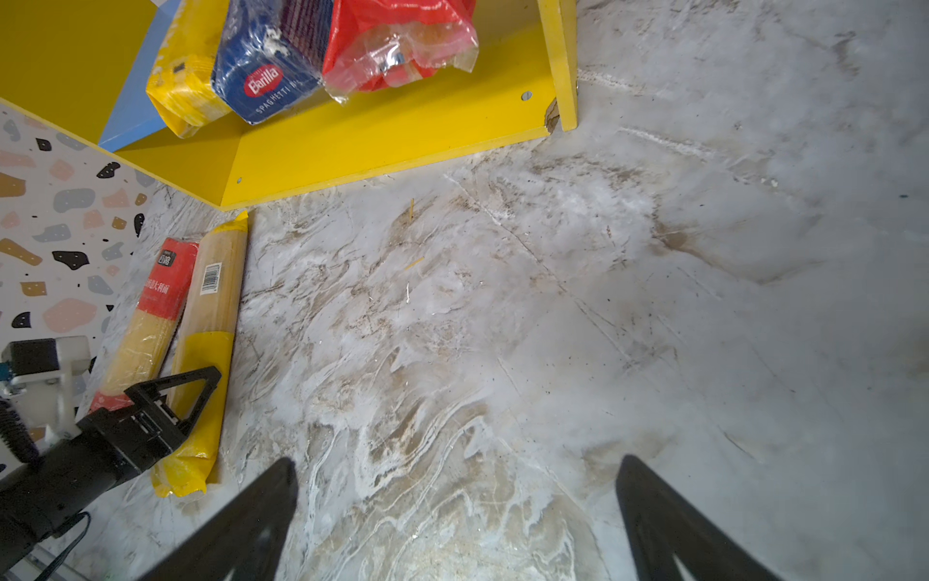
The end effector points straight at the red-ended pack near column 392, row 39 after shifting 1 inch left and 5 inches up.
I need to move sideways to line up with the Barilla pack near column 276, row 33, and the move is 4 inches left.
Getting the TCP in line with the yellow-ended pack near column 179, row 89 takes 7 inches left and 4 inches up.
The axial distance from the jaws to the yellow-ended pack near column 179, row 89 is 7 inches.
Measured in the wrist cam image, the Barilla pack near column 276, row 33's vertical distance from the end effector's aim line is 5 inches up.
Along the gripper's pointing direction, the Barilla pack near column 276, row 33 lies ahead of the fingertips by 6 inches.
